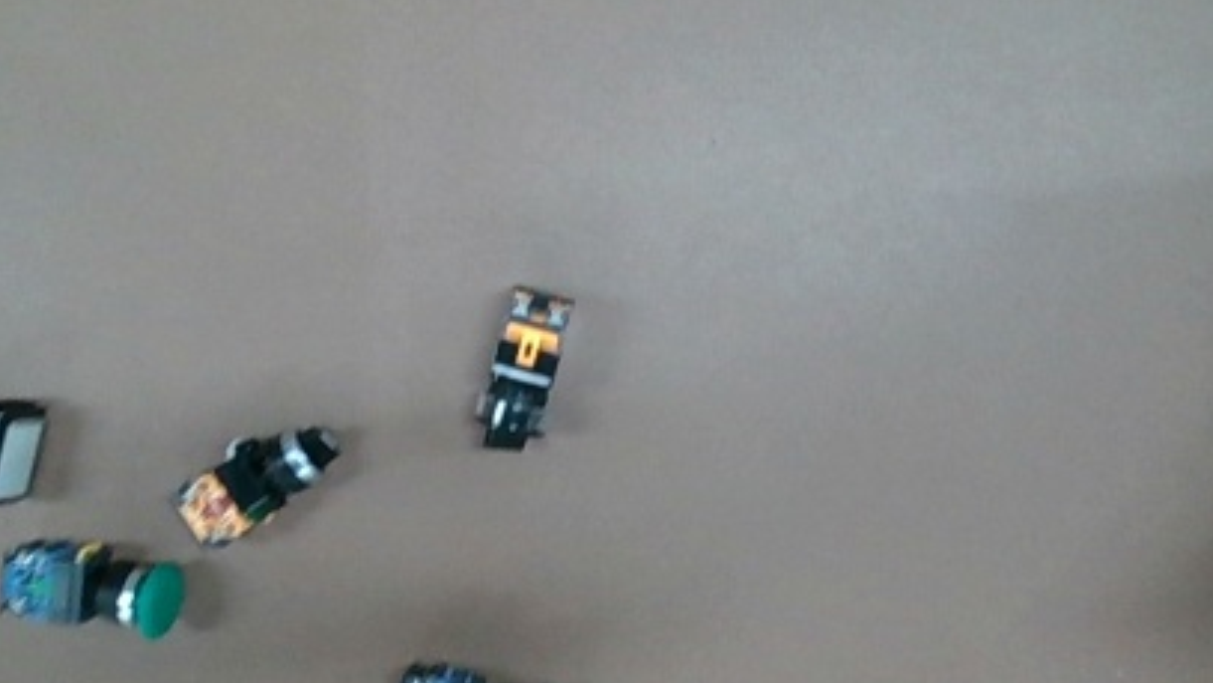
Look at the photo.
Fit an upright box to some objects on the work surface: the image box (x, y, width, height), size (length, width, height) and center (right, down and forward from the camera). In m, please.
small bottle: [176, 427, 167, 122], [0.079, 0.036, 0.026], [-0.166, 0.065, 0.556] m
small bottle: [0, 540, 185, 101], [0.082, 0.038, 0.031], [-0.249, 0.117, 0.557] m

